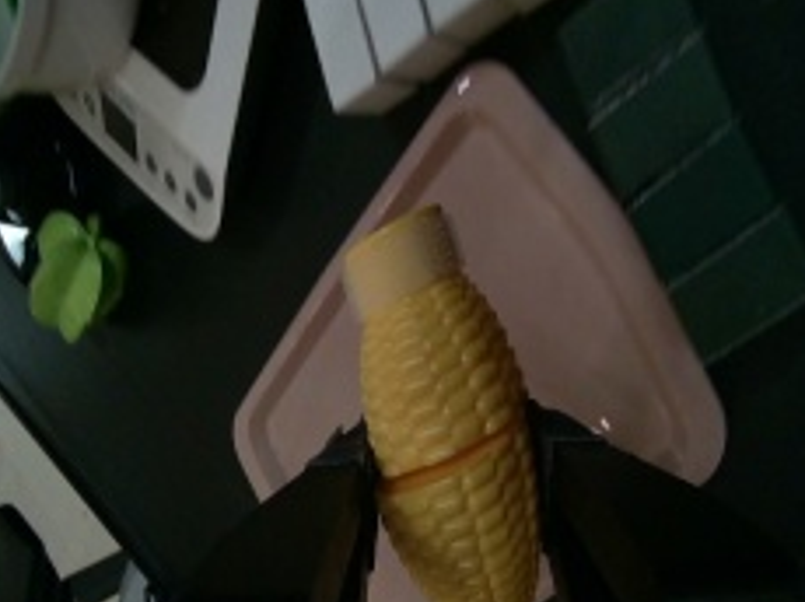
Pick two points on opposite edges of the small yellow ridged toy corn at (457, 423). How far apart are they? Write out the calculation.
Physical size: about 3.4 cm
Endpoints: (372, 437), (524, 413)
Size in the image = sqrt((524 - 372)^2 + (437 - 413)^2) = 154 px
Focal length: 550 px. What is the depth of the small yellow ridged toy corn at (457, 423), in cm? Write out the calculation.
Distance = focal length * physical size / size in the image = 550 * 3.4 / 154 = 12.1 cm
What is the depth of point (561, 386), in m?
0.23
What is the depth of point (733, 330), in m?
0.17
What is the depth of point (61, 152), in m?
0.33
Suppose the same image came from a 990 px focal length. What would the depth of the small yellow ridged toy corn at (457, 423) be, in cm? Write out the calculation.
Distance = focal length * physical size / size in the image = 990 * 3.4 / 154 = 21.9 cm
